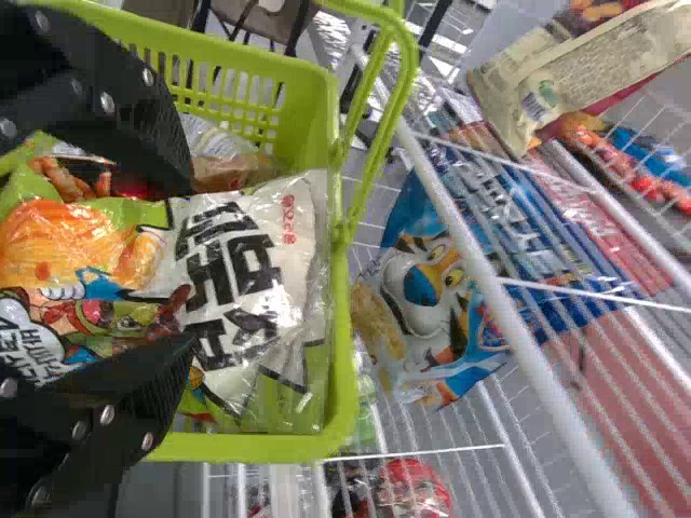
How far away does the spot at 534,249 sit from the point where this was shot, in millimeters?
414 mm
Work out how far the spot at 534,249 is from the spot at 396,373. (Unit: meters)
0.200 m
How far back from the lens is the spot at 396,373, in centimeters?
48.0 cm
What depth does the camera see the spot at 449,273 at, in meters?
0.453 m
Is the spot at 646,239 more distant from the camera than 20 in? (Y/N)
N
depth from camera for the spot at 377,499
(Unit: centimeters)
47.5 cm
